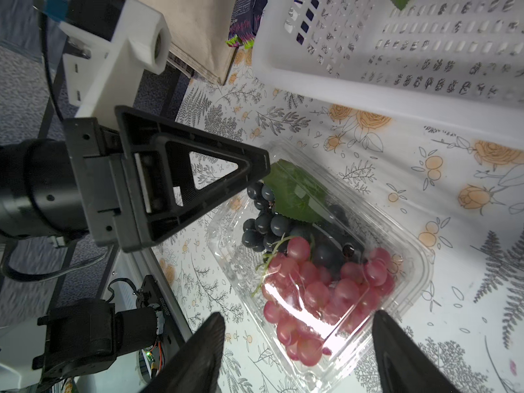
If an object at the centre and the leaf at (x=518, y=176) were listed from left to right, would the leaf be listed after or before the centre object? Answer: after
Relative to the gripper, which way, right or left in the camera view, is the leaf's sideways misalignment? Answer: right
